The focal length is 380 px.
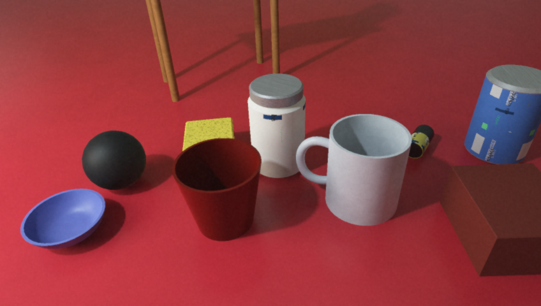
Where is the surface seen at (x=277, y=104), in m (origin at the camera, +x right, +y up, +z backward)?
(0.007, 0.054, -0.419)

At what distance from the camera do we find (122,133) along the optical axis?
45.8 centimetres

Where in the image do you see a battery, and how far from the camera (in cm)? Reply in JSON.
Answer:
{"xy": [420, 140], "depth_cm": 49.9}

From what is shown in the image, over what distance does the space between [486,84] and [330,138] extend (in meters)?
0.22

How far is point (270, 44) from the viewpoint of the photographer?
0.87 meters

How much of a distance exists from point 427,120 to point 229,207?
36.9cm

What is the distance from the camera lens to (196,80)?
73.1cm

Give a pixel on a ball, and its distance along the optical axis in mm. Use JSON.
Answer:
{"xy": [113, 160], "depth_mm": 435}

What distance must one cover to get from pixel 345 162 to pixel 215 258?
164 millimetres

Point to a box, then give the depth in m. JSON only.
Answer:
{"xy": [497, 216], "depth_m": 0.347}

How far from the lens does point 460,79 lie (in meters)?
0.69

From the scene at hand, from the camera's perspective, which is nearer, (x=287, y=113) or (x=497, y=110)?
(x=287, y=113)

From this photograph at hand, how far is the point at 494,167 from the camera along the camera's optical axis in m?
0.40

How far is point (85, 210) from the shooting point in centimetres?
44.3

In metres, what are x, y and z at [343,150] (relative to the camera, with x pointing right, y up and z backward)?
(0.072, 0.002, -0.374)

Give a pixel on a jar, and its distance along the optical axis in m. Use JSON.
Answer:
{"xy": [277, 122], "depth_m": 0.430}

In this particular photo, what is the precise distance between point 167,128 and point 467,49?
641 millimetres

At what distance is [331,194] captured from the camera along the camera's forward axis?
1.387 ft

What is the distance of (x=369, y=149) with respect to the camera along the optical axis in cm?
45.1

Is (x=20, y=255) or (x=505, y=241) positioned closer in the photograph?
(x=505, y=241)

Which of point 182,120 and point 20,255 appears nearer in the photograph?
point 20,255
